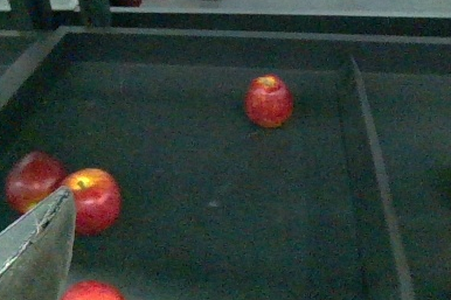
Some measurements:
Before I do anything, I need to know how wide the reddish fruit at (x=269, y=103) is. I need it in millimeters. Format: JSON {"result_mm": 78}
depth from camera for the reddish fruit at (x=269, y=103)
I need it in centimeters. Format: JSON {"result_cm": 76.7}
